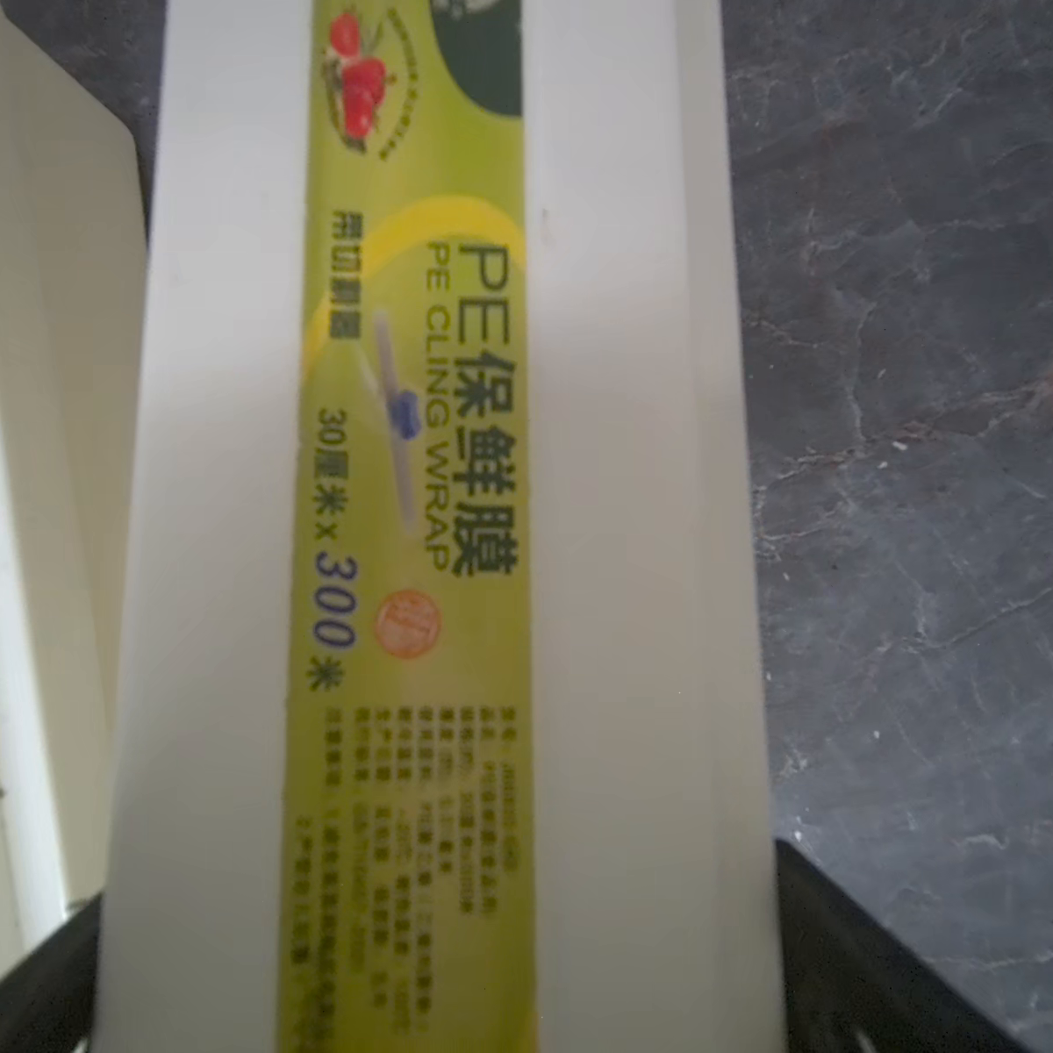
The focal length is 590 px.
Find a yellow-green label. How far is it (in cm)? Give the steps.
Location: (411, 915)
Opposite edges: (296, 526), (528, 526)
Span in the image = 528 - 296 = 232 px
Physical span ~ 2.8 cm
Distance = focal length * physical span / span in the image = 590 * 2.8 / 232 = 7.1 cm
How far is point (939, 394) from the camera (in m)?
0.18
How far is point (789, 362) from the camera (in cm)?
18.9
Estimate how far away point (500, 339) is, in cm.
7.5
